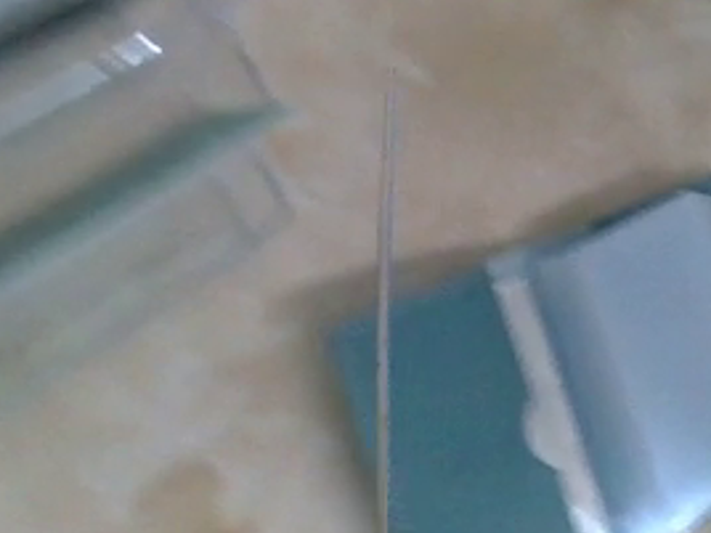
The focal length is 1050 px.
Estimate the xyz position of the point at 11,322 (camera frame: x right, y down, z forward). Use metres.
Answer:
(-0.082, 0.013, 0.250)

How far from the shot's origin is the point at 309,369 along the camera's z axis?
282 millimetres

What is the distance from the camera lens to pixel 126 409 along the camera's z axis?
0.26 meters

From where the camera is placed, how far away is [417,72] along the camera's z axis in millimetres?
306

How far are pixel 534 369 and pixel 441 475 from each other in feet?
0.14

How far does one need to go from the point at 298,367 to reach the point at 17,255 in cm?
10.1

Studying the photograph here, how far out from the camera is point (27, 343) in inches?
9.91

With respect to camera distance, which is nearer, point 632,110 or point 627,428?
point 627,428

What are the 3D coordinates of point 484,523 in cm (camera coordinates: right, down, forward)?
(3.6, 7.2, 29.0)

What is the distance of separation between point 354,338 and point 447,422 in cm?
3.5

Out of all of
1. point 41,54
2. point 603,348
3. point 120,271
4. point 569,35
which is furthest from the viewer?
point 569,35

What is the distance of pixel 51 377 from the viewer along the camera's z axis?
254 mm

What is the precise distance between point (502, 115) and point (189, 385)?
0.13m

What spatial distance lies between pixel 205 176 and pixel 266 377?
5.6 cm

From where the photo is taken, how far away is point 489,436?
29.3 cm

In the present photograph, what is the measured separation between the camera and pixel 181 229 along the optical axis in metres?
0.27

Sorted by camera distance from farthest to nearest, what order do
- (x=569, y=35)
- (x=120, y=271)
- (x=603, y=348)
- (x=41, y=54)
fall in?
1. (x=569, y=35)
2. (x=603, y=348)
3. (x=120, y=271)
4. (x=41, y=54)

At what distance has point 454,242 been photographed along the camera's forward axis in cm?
30.6

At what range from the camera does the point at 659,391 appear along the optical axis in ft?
1.03

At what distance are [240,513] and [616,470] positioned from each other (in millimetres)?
114

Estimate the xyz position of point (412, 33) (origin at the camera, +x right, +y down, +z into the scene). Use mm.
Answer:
(17, -68, 306)

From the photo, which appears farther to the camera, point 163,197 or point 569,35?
point 569,35

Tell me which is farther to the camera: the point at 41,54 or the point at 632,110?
the point at 632,110
